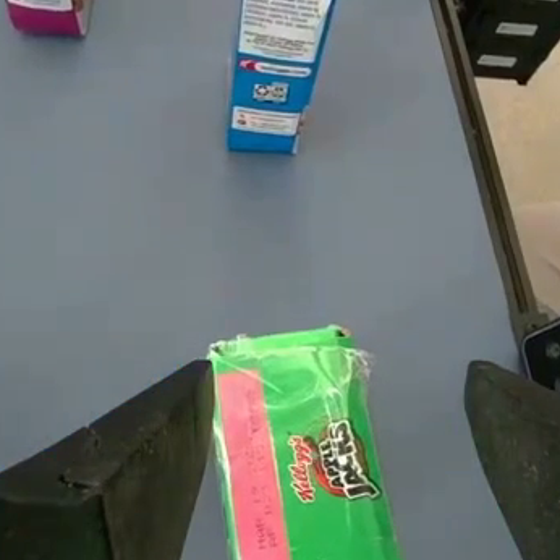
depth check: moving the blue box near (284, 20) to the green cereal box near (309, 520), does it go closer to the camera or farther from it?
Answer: Closer.
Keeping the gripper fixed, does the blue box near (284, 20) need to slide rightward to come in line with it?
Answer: Yep.
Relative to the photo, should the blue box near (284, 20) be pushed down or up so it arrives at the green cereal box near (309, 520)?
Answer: Down.
